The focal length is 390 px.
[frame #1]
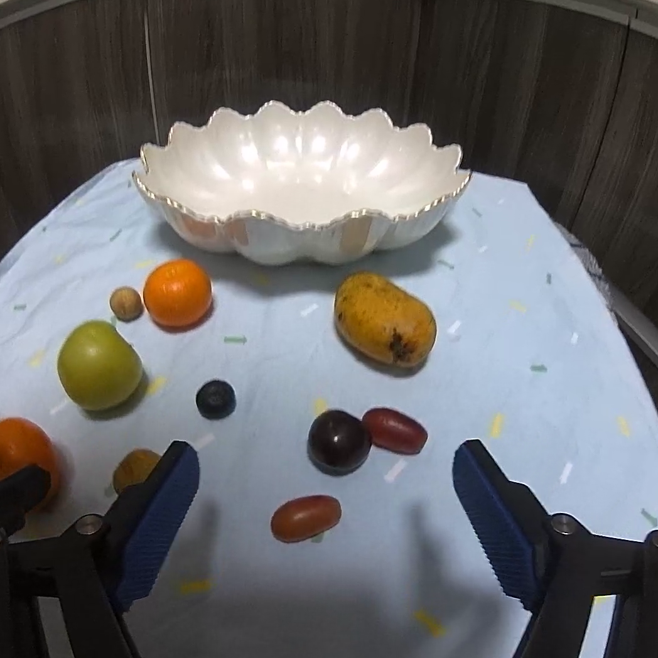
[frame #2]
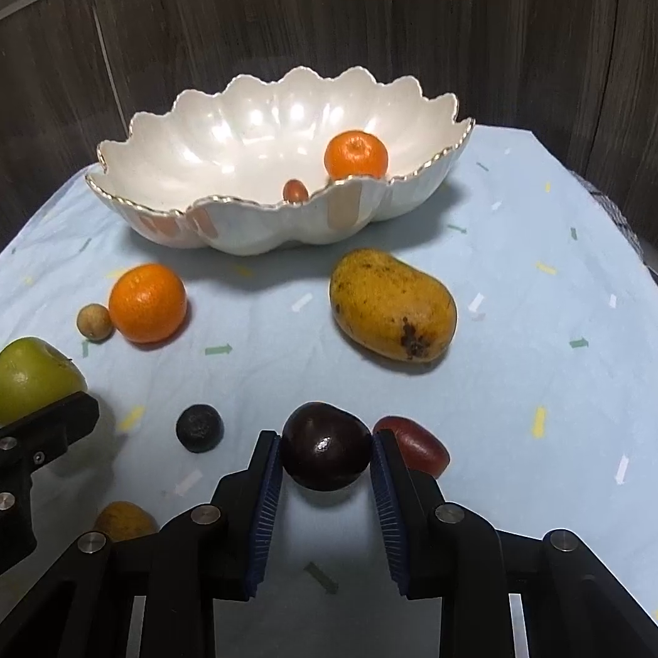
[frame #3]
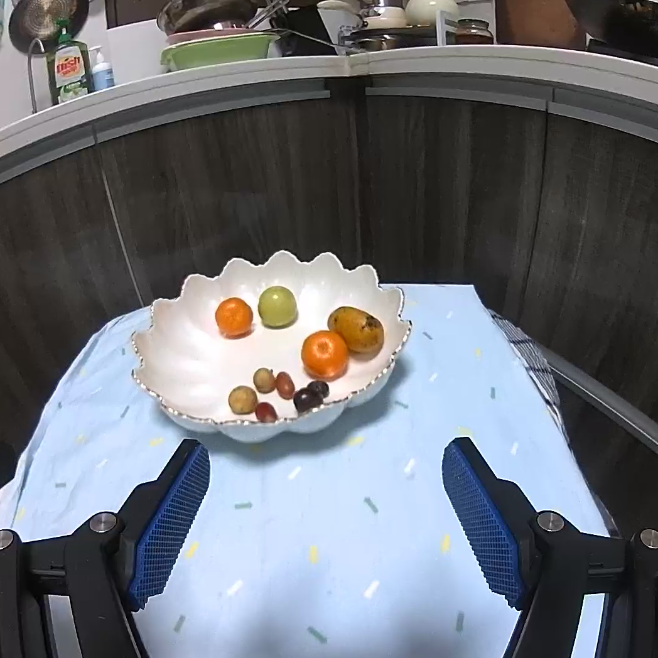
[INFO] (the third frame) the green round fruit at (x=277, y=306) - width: 2 inches
